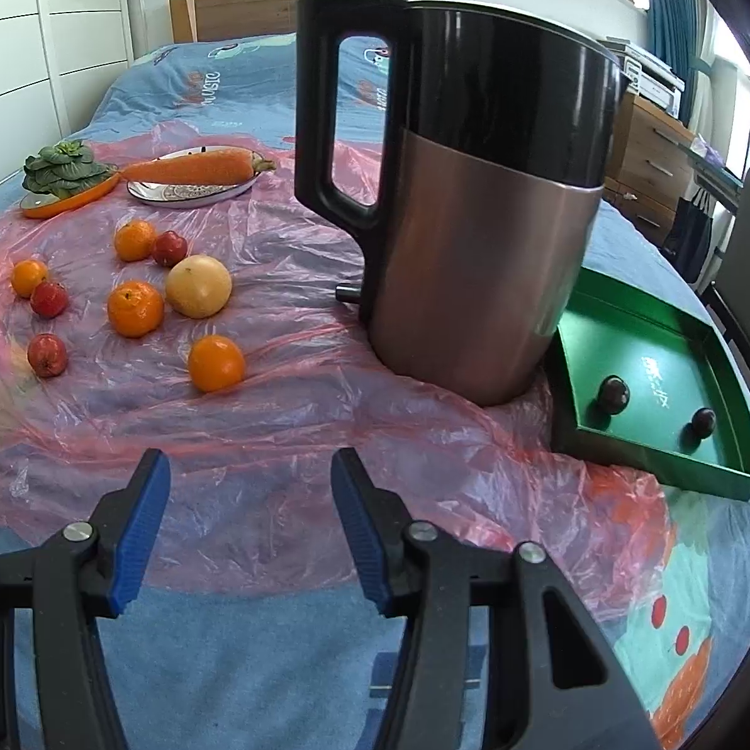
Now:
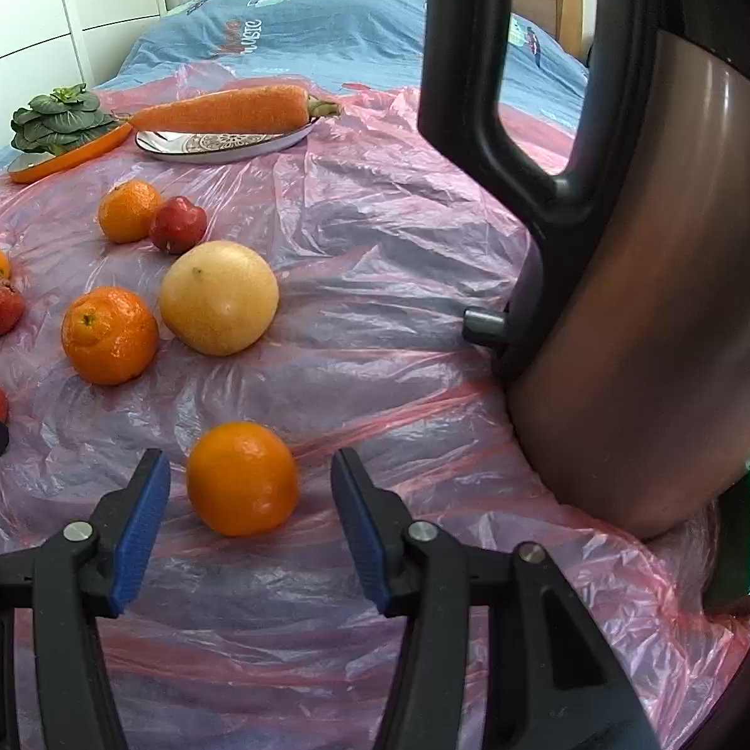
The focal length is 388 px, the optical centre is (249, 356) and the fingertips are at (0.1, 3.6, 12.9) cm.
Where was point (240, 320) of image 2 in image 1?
[212, 297]
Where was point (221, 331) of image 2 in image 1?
[201, 303]
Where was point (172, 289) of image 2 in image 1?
[172, 280]
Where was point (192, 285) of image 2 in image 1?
[185, 277]
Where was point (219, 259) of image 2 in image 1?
[200, 264]
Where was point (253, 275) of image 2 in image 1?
[218, 273]
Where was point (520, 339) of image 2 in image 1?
[364, 295]
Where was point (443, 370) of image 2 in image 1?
[324, 316]
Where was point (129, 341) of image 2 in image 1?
[150, 308]
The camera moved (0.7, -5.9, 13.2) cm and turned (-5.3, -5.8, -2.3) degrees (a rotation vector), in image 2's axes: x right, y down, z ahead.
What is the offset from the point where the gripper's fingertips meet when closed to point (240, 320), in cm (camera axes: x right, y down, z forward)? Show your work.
Match in image 1: (212, 297)
Lens distortion: small
With the camera's turn undone = (212, 297) rotated by (5.3, 5.8, 2.3) degrees = (254, 259)
Parallax in y = 259 - 320 = -61 px
Pixels from centre = 259 - 356 = -97 px
Depth = (focal length × move down - pixels from centre × move ahead) / parallax = (388 × (-5.9) - (-97) × 13.2) / (-61) = (-2289.2 - (-1280.4)) / (-61) = -1008.8 / (-61) = 16.5 cm
Right of the camera = (x - centre x) × depth / focal length = (240 - 249) × 16.5 / 388 = -0.4 cm
Down from the camera = (y - centre y) × depth / focal length = (320 - 356) × 16.5 / 388 = -1.5 cm
Offset = (right, down, depth) - fingertips = (-0.4, -1.5, 16.5) - (0.1, 3.6, 12.9) = (-0.5, -5.1, 3.6) cm
Between the fingers? no
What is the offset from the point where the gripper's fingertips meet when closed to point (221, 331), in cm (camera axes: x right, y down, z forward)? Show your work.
Match in image 1: (201, 303)
Lens distortion: small
With the camera's turn undone = (201, 303) rotated by (5.3, 5.8, 2.3) degrees = (243, 265)
Parallax in y = 265 - 331 = -66 px
Pixels from centre = 265 - 356 = -91 px
Depth = (focal length × move down - pixels from centre × move ahead) / parallax = (388 × (-5.9) - (-91) × 13.2) / (-66) = (-2289.2 - (-1201.2)) / (-66) = -1088 / (-66) = 16.5 cm
Right of the camera = (x - centre x) × depth / focal length = (221 - 249) × 16.5 / 388 = -1.2 cm
Down from the camera = (y - centre y) × depth / focal length = (331 - 356) × 16.5 / 388 = -1.1 cm
Offset = (right, down, depth) - fingertips = (-1.2, -1.1, 16.5) - (0.1, 3.6, 12.9) = (-1.3, -4.7, 3.6) cm
Between the fingers? no
